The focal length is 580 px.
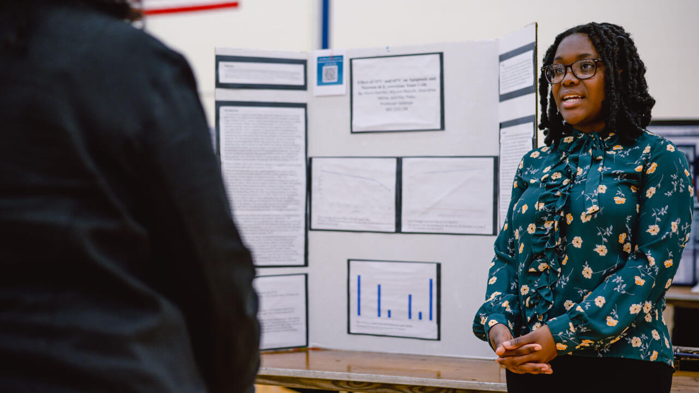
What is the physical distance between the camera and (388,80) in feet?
7.79

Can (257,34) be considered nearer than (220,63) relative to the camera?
No

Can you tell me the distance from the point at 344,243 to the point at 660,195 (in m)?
1.37

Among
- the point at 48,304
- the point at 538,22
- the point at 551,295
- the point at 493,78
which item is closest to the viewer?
the point at 48,304

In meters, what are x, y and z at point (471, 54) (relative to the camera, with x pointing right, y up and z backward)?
(0.48, 0.56, -2.26)

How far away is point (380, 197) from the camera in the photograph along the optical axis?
238 centimetres

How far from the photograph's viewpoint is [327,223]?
243cm

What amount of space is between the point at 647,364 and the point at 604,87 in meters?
0.65

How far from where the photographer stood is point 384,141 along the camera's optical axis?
93.7 inches

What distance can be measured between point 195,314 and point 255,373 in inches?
5.2

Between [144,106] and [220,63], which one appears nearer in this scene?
[144,106]

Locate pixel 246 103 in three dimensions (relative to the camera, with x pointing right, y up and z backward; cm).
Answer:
(-43, 39, -239)

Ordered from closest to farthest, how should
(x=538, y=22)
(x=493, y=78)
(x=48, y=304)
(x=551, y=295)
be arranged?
(x=48, y=304), (x=551, y=295), (x=493, y=78), (x=538, y=22)

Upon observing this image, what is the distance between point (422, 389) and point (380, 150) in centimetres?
95

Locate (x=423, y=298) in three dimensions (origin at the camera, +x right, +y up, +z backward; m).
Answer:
(0.30, -0.41, -2.32)

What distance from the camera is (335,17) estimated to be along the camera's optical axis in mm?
3477

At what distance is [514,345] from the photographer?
1307 mm

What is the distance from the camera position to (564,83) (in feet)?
4.75

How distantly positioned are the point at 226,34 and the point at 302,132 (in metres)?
1.49

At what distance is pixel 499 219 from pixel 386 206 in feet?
1.49

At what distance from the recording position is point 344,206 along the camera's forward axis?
2412mm

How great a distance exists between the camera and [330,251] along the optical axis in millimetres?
2430

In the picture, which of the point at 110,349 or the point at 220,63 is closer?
the point at 110,349
